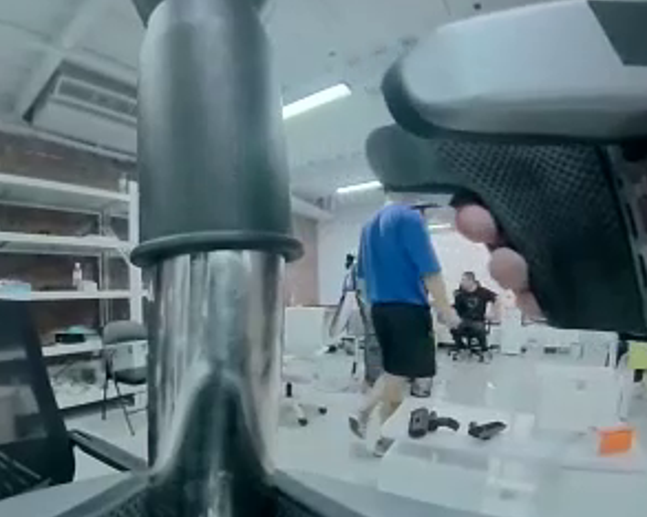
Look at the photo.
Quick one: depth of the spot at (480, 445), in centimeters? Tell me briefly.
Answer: Maybe 126 centimeters.
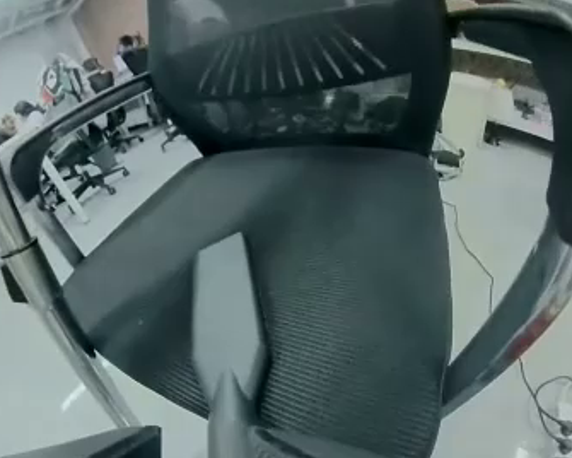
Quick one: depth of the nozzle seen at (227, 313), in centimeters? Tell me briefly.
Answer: Maybe 21 centimeters.
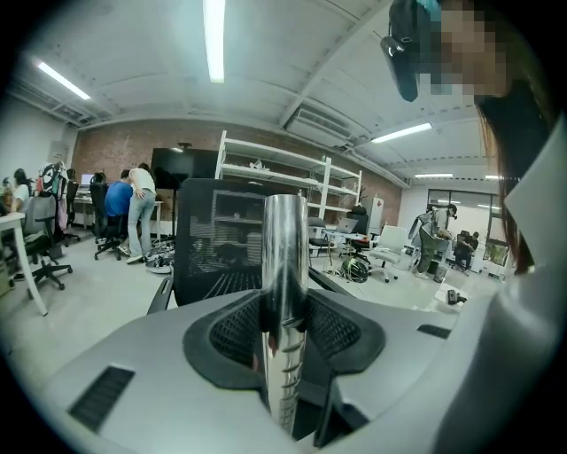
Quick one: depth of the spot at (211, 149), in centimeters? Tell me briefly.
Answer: Maybe 240 centimeters.
